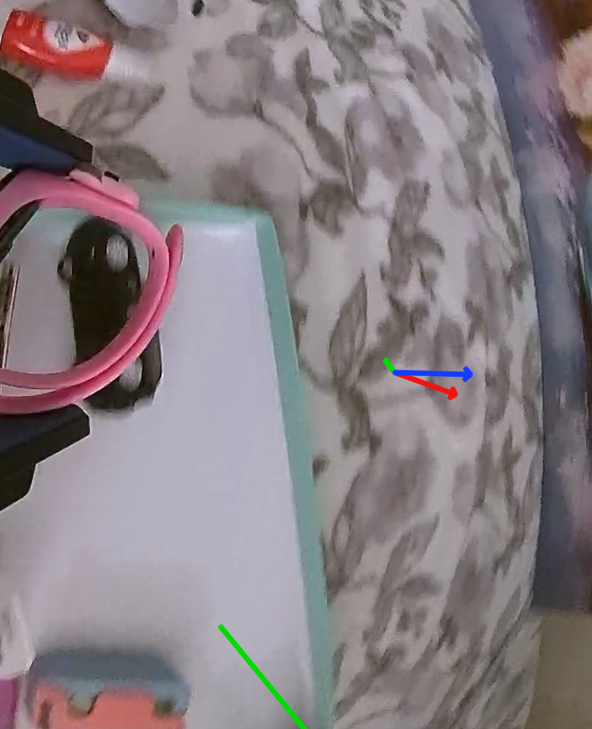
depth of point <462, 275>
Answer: 0.340m
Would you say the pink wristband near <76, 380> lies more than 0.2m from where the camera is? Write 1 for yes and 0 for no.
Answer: 0
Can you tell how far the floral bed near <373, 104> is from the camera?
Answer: 0.304m
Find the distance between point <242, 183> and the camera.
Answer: 0.247m
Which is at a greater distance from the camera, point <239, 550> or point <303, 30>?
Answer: point <303, 30>
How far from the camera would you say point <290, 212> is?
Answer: 0.262m
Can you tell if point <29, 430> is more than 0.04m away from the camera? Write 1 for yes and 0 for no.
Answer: 1
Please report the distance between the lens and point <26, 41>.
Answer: 0.170m
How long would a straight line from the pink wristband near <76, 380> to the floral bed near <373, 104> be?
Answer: 0.279m
